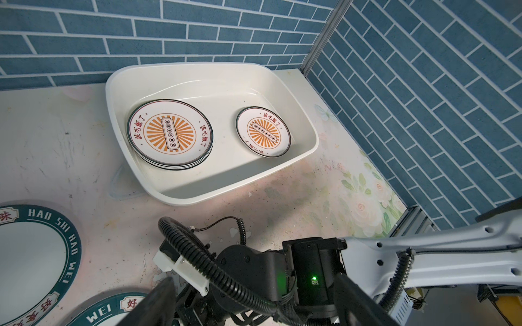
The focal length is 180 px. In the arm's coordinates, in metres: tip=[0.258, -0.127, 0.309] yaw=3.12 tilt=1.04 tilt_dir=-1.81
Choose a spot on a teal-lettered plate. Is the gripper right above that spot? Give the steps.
Teal-lettered plate: pixel (40, 245)
Going straight down, the gripper lands at: (194, 293)
Gap right in the image ≈ -0.244 m
Gap up in the image ≈ 0.062 m
Image right, in the arm's axes = (cos(yaw), sin(yaw)) = (cos(3.12), sin(3.12)) = (-1.000, 0.022)
Image up, in the arm's axes = (-sin(yaw), cos(yaw)) = (-0.022, -1.000)
Move = gap right * image right + gap up * image up = -0.244 * (-1.000, 0.022) + 0.062 * (-0.022, -1.000) = (0.243, -0.067) m
Target = tip + move = (0.258, -0.127) + (0.243, -0.067) = (0.501, -0.194) m
Distance to move = sqrt(0.243^2 + (-0.067)^2) = 0.252 m
Lined up (within 0.02 m)? 0.252 >= 0.02, so no
